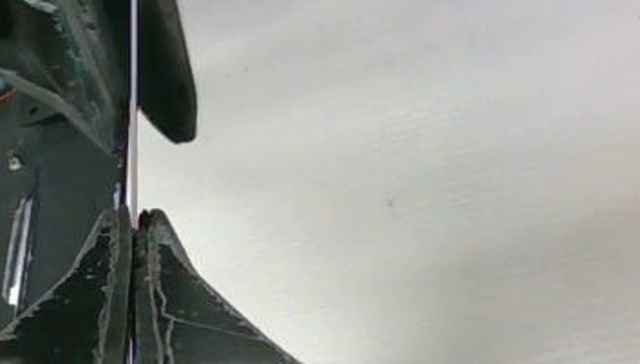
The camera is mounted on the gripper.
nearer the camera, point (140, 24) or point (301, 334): point (140, 24)
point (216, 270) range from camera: 0.386 metres
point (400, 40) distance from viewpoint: 0.425 metres
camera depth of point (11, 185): 0.466 metres
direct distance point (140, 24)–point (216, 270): 0.233 metres
